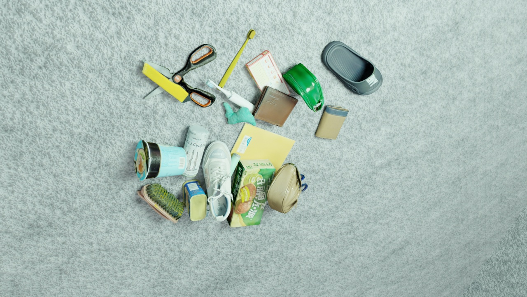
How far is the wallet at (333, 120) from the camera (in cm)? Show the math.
Edge pixels: (337, 106), (325, 138)
True span across the view ~ 11.8 cm
Apparent span = sqrt((337 - 325)**2 + (138 - 106)**2) = 34 px
Focal length ~ 380 px
Distance = focal length * true span / apparent span = 380 * 11.8 / 34 = 131.9 cm
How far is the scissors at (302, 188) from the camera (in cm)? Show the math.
Edge pixels: (268, 204), (304, 175)
True span across the view ~ 16.8 cm
Apparent span = sqrt((304 - 268)**2 + (204 - 175)**2) = 46 px
Distance = focal length * true span / apparent span = 380 * 16.8 / 46 = 138.8 cm
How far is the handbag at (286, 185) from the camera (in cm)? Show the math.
Edge pixels: (294, 164), (273, 209)
True span across the view ~ 16.3 cm
Apparent span = sqrt((294 - 273)**2 + (209 - 164)**2) = 50 px
Distance = focal length * true span / apparent span = 380 * 16.3 / 50 = 123.9 cm
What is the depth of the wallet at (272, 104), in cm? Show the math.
Edge pixels: (258, 99), (290, 114)
True span across the view ~ 10.4 cm
Apparent span = sqrt((290 - 258)**2 + (114 - 99)**2) = 35 px
Distance = focal length * true span / apparent span = 380 * 10.4 / 35 = 112.9 cm
